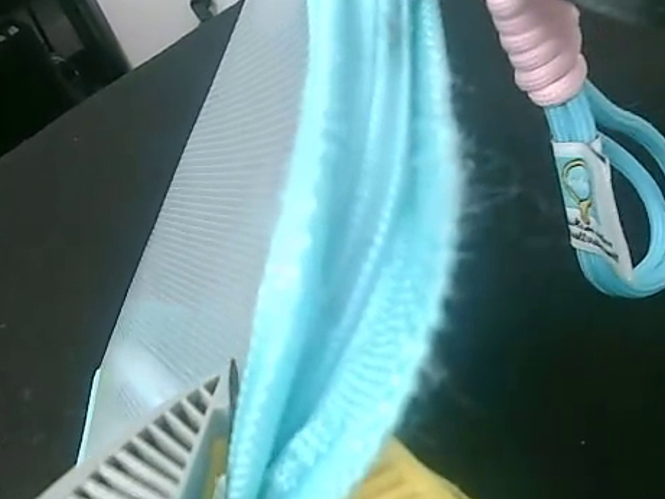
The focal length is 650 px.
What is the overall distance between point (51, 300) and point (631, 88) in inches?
15.10

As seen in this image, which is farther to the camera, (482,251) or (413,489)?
(482,251)

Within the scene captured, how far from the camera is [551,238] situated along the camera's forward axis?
306 millimetres

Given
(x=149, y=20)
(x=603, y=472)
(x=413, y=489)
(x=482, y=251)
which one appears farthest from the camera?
(x=149, y=20)

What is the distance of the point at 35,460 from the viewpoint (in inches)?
13.70

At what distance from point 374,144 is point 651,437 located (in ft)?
0.564

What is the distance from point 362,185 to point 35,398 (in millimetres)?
342

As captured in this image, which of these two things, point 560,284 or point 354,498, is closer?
point 354,498

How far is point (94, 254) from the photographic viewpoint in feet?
1.522

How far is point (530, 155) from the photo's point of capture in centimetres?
35.0

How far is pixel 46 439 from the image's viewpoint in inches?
13.97

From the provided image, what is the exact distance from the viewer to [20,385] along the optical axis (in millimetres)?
398

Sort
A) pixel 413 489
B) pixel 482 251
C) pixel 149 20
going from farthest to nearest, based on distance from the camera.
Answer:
pixel 149 20 → pixel 482 251 → pixel 413 489

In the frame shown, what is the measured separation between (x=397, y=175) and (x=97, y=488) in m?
0.069

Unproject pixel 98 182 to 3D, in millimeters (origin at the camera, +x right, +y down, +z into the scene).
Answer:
(-192, -55, 534)

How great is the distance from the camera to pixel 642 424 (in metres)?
0.229

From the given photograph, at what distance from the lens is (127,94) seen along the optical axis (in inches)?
25.23

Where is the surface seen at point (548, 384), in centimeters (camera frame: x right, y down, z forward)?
(8.4, 5.3, 25.5)

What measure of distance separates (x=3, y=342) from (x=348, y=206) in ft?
1.319

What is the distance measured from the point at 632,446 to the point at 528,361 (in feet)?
0.170

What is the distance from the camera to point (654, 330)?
9.92 inches

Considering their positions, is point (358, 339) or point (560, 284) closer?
point (358, 339)

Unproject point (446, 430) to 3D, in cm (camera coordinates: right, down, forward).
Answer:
(4.6, 7.3, 26.0)
